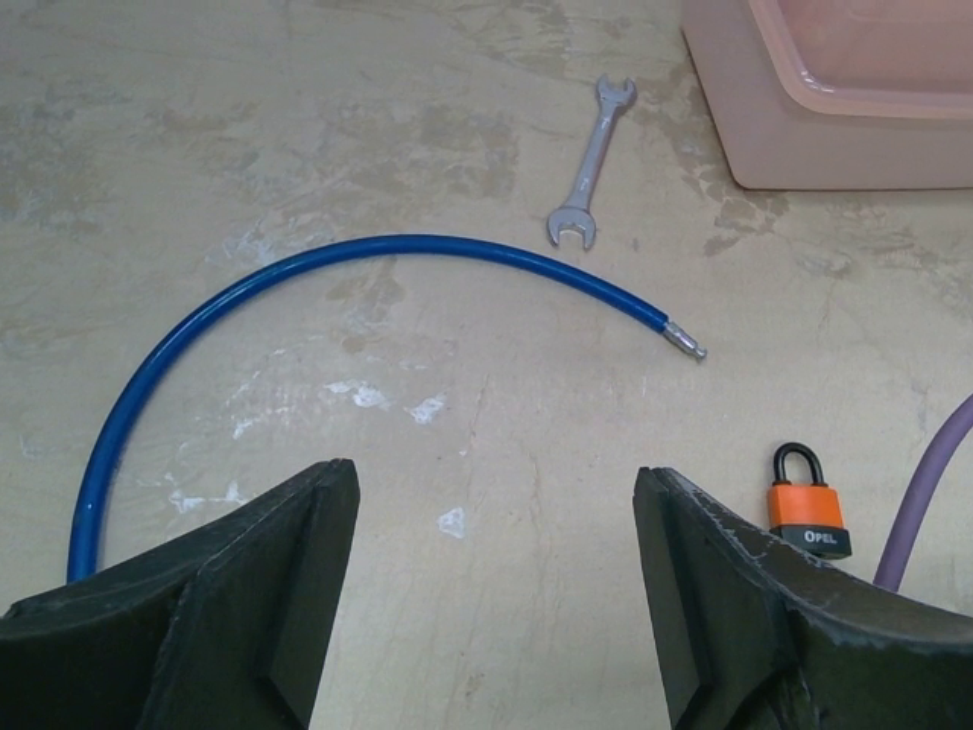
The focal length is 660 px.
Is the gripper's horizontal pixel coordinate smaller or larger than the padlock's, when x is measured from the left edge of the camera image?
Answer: Smaller.
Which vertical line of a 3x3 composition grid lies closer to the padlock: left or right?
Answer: Right.
